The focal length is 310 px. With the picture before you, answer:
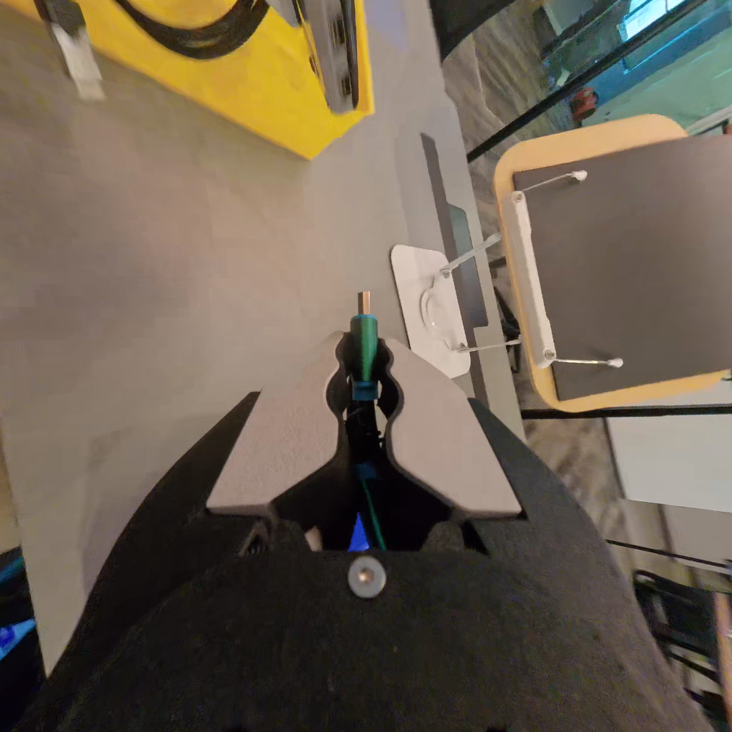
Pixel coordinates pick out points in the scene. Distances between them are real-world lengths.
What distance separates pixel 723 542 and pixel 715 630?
3416 mm

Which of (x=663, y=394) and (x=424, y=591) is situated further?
(x=663, y=394)

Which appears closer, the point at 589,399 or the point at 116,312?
the point at 116,312

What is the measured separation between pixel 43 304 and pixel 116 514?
15.3 cm

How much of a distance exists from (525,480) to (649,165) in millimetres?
514

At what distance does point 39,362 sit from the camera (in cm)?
20.4

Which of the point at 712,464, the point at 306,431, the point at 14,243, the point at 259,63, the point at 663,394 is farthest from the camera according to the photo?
the point at 712,464

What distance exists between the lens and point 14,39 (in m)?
0.217

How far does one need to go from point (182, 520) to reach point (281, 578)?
0.026 metres

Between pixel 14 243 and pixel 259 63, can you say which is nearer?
pixel 14 243

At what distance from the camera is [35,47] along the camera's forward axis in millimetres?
224

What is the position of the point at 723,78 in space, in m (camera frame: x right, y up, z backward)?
(4.180, 3.360, -3.592)

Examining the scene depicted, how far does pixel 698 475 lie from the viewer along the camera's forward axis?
3430 mm

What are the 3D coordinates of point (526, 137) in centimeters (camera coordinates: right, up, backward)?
(187.8, 267.3, -359.8)

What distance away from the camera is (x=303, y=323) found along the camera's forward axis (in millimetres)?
349

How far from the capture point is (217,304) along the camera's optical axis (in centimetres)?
28.7

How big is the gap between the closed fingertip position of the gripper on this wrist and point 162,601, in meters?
0.112

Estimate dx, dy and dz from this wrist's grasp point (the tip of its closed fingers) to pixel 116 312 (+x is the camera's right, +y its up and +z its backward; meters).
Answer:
(-0.191, 0.031, -0.092)

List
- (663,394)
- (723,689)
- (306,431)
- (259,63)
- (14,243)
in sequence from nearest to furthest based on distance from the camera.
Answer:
(306,431), (14,243), (259,63), (663,394), (723,689)

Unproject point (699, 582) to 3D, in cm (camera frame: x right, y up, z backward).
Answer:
(433.0, -281.0, -398.9)

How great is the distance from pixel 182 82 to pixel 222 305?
0.204 metres

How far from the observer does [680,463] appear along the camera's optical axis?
3.530 meters

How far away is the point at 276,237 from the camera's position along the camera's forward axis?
34.0 cm

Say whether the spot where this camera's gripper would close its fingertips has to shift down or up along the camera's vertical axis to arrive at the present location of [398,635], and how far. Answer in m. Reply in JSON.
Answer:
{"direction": "down", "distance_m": 0.048}

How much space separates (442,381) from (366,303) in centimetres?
4.9

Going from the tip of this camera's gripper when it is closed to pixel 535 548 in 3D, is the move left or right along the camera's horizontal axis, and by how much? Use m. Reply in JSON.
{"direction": "right", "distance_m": 0.031}

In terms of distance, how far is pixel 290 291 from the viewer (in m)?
0.343
